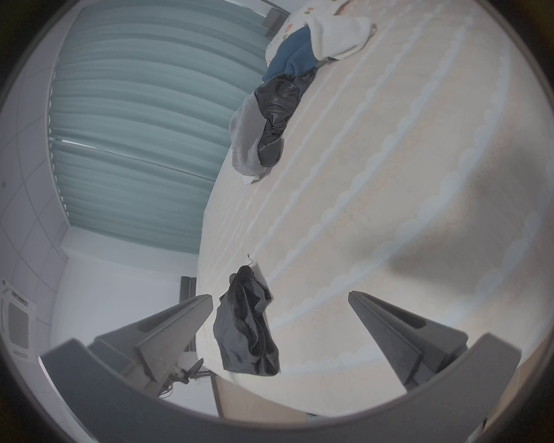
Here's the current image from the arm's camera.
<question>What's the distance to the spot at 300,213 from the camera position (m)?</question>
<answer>0.230 metres.</answer>
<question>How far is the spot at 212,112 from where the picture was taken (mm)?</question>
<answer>1122 millimetres, roughly.</answer>
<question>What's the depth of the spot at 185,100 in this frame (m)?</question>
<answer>It's about 0.967 metres away.</answer>
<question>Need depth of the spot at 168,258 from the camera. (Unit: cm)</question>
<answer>It's 219.1 centimetres away.</answer>
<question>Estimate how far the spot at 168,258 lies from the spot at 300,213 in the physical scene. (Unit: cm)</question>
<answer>Straight line: 281.4 centimetres.</answer>
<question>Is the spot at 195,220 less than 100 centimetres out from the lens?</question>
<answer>No.</answer>
